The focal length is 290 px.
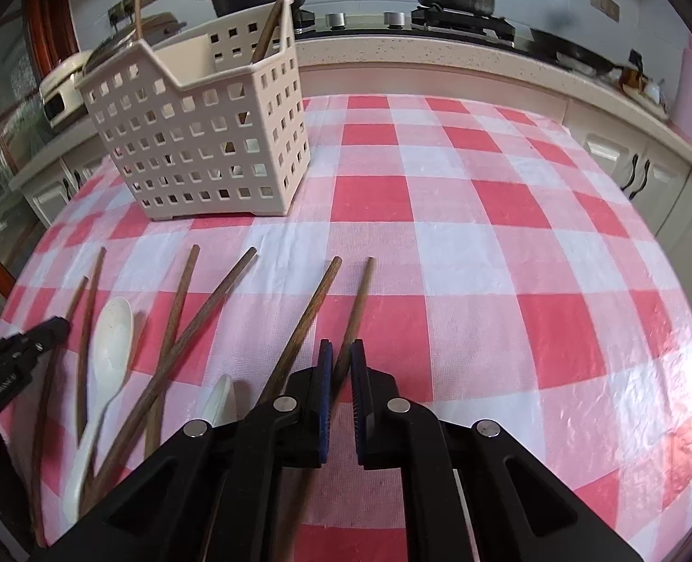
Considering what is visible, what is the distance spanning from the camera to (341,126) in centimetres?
28.9

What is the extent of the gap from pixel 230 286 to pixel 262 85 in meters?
0.117

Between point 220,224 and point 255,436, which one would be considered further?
point 220,224

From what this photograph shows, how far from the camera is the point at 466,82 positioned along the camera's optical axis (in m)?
0.330

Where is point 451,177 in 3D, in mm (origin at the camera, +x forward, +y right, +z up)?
(216, 88, 86)

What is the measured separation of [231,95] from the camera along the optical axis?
12.1 cm

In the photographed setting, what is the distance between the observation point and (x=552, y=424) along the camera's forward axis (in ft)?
0.328

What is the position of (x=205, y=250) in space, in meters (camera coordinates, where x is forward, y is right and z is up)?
(0.184, -0.099, 0.021)

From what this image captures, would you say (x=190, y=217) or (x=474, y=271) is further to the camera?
(x=190, y=217)

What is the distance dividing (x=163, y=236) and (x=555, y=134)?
0.492 m

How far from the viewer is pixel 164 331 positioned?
146 mm

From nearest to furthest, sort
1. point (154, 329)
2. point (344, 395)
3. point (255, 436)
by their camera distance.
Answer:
point (255, 436)
point (344, 395)
point (154, 329)

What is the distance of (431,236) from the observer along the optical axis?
0.579ft

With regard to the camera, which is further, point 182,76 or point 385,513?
point 182,76

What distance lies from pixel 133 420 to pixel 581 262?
301mm

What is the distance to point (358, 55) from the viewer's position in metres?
0.307

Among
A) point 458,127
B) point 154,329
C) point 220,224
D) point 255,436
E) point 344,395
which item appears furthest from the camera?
point 458,127

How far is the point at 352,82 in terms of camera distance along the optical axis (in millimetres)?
352

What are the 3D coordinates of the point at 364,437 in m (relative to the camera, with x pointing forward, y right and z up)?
(0.072, 0.005, -0.044)

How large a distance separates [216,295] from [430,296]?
0.121 m

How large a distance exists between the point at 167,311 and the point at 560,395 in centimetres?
23.0

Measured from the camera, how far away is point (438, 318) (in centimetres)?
14.1

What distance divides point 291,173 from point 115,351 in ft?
0.560
